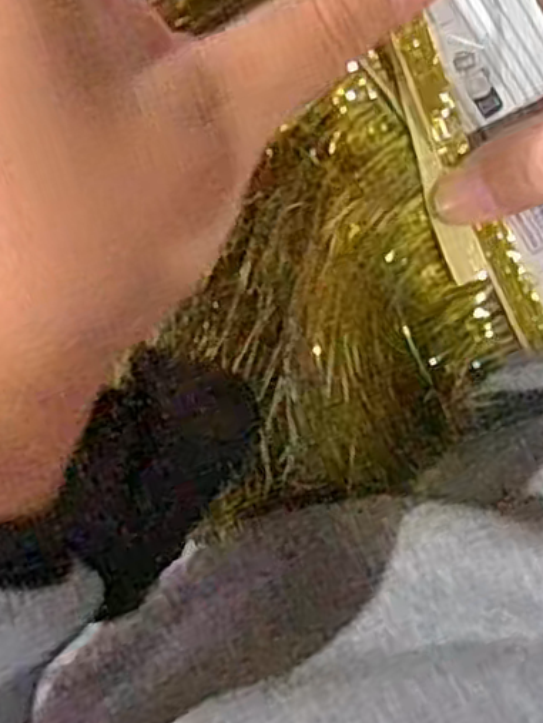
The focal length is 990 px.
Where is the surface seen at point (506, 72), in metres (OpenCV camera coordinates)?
(0.062, -0.076, 0.250)

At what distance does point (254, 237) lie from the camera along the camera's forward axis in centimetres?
25.4

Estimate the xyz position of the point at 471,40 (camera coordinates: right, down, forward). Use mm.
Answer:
(51, -83, 246)

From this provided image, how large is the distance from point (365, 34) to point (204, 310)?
0.286ft

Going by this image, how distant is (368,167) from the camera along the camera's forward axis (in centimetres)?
24.9

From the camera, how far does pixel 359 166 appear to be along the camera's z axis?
0.249 metres

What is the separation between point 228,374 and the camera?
10.43 inches

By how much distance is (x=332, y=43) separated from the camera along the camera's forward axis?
19.6 cm

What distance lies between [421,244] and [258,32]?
8.9cm

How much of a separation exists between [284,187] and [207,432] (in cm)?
6.8

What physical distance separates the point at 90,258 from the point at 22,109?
0.097 ft

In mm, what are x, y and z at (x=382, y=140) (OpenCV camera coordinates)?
(28, -56, 245)

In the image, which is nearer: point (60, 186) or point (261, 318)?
point (60, 186)

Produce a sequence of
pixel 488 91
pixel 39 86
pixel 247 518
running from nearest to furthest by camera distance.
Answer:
pixel 39 86
pixel 488 91
pixel 247 518

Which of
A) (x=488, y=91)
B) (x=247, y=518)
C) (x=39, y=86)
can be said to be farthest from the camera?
(x=247, y=518)

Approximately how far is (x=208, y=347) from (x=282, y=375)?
0.074 feet

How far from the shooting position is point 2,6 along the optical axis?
0.589 feet

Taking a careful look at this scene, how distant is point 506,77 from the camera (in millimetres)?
252

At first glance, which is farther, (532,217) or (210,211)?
(532,217)

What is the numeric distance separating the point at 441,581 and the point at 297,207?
0.323ft

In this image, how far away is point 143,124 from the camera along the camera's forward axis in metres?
0.184

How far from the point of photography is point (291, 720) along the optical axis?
0.219m

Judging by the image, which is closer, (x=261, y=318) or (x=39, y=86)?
(x=39, y=86)
